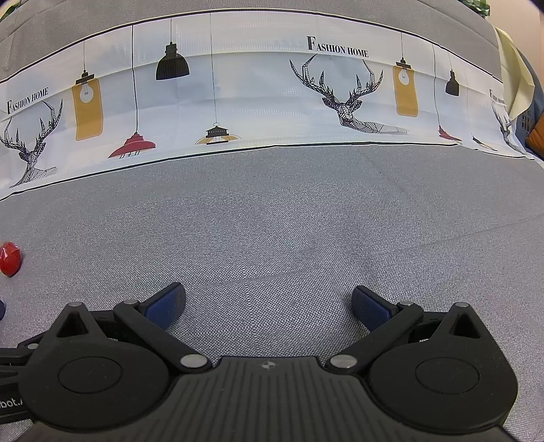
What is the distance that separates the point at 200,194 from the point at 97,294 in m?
0.132

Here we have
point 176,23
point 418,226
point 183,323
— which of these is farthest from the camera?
point 176,23

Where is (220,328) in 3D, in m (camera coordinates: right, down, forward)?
(-0.027, 0.055, 0.129)

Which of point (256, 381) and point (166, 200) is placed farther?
point (166, 200)

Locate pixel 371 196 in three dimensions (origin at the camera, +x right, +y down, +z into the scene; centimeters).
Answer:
(9.7, -3.0, 23.3)

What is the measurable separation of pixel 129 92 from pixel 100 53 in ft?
0.347

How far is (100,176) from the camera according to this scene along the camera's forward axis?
0.910 feet

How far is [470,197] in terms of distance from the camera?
23.9cm

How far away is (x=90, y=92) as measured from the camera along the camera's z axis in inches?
12.36

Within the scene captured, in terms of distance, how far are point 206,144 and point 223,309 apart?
253 millimetres

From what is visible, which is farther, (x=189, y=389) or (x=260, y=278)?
(x=260, y=278)

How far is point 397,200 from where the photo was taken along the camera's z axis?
0.228 meters

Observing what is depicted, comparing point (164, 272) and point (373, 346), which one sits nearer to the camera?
point (373, 346)

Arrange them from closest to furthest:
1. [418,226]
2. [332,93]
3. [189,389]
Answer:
1. [189,389]
2. [418,226]
3. [332,93]

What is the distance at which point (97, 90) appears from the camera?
316 millimetres

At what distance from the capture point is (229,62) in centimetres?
35.2

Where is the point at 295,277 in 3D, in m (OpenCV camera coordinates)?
(0.016, 0.032, 0.158)

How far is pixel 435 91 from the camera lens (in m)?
0.427

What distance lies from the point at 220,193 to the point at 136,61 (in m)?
0.311

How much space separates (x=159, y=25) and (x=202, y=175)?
12.03 inches

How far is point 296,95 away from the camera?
0.395m

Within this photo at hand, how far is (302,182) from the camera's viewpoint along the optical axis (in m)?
0.251

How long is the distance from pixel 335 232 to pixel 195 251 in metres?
0.106
